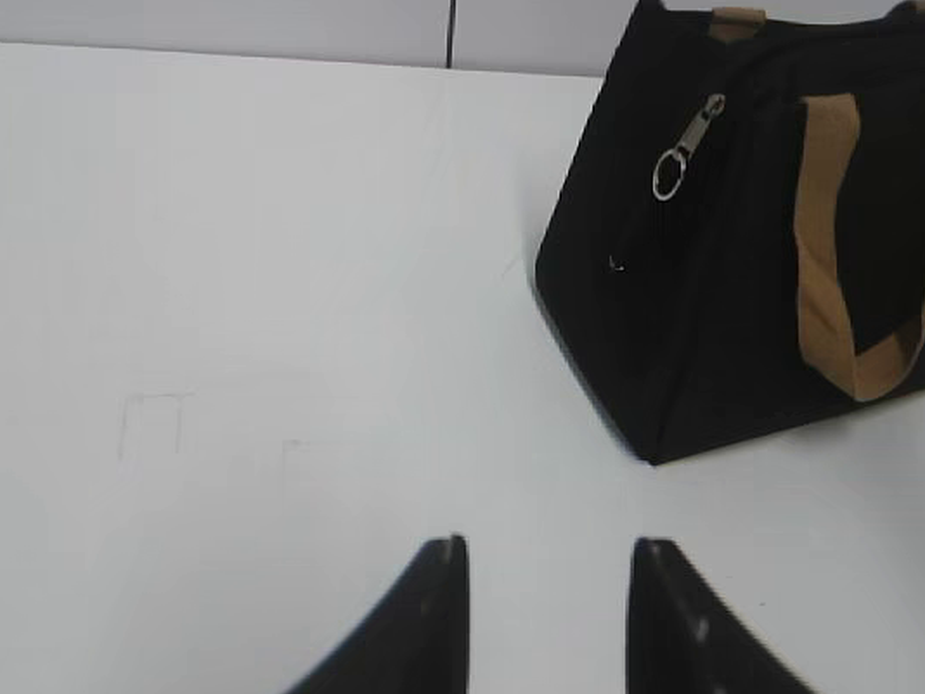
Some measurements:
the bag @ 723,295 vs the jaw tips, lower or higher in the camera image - higher
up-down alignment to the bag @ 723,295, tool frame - down by 0.9 in
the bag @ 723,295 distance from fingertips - 10.4 in
